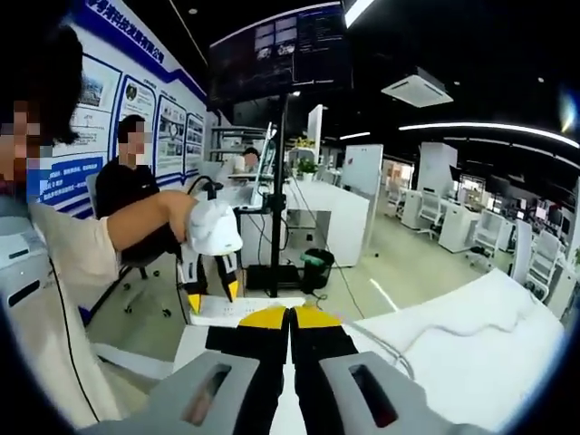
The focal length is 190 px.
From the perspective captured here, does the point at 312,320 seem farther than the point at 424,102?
No

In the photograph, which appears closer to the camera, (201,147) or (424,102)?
(424,102)

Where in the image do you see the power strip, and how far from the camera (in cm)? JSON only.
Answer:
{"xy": [240, 311], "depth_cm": 31.8}

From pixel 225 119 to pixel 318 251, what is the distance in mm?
5033

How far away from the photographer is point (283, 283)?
155.9 centimetres

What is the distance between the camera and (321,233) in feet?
6.486

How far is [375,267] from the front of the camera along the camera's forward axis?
1980 mm

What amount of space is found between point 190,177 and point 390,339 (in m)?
3.699

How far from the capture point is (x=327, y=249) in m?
1.876

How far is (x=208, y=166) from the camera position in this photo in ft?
8.756

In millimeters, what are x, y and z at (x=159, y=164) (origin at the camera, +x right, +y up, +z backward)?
(-1656, 709, -1938)

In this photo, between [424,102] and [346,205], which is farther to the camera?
[424,102]

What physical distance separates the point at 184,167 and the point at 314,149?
88.03 inches

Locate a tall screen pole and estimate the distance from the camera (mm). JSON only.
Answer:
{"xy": [276, 181], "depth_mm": 723}

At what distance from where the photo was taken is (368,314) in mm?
1269

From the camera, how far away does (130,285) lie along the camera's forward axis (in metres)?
1.175

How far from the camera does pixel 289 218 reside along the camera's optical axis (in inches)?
104.73

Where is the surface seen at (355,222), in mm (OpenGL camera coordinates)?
(650, -22, -1802)

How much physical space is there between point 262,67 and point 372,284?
74.01 inches
